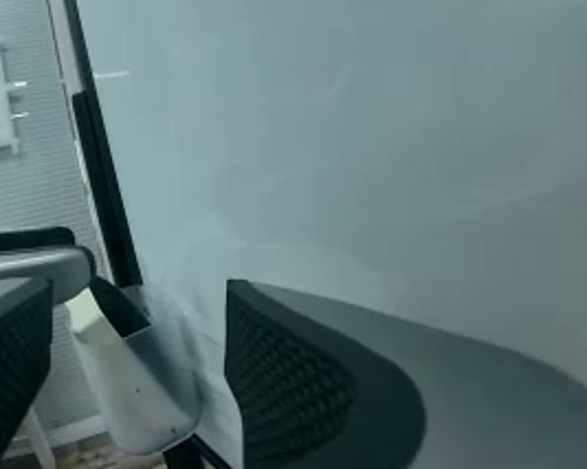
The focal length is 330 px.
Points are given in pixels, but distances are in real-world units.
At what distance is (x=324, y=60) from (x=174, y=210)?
12.7cm

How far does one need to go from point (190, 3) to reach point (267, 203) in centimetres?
9.4

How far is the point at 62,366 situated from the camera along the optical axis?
109.6 centimetres

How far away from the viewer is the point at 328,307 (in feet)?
0.295

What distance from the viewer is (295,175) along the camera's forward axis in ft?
0.404

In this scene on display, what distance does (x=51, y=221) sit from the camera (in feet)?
3.275

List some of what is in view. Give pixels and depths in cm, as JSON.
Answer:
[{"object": "box", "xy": [141, 399], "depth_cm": 19.5}]

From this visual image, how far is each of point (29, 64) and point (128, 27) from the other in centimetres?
118.7

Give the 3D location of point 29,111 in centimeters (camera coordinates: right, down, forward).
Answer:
(-92.1, -40.8, 87.4)

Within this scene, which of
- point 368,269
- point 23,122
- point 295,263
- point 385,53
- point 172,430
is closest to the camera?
point 385,53

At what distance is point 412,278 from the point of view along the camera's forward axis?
10.9 centimetres

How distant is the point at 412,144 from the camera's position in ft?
0.307

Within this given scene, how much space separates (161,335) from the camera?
204mm

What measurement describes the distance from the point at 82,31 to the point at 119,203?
0.152 meters

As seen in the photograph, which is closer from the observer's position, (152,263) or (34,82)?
(152,263)

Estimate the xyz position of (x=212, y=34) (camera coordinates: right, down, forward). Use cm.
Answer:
(-2.8, -8.1, 11.9)

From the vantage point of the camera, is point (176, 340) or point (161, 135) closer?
point (161, 135)

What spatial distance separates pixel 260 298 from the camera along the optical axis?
93mm
